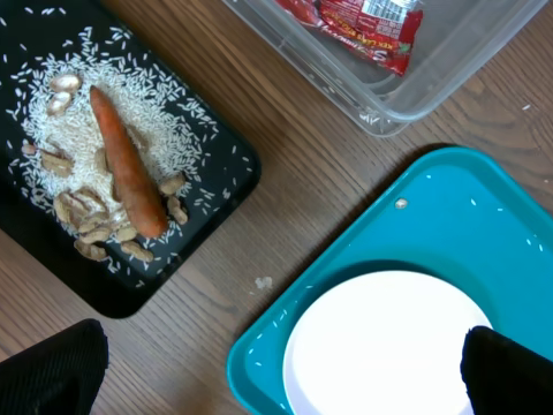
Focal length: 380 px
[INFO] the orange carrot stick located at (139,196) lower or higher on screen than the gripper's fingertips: Higher
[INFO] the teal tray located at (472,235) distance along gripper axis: 205 millimetres
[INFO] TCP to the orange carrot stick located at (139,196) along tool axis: 202 millimetres
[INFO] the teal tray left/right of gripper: Right
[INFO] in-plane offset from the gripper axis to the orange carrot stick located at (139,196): 117 millimetres to the left, 50 millimetres down
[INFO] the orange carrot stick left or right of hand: Left
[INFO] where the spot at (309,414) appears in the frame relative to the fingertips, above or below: Below
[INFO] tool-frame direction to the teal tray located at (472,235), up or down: Down
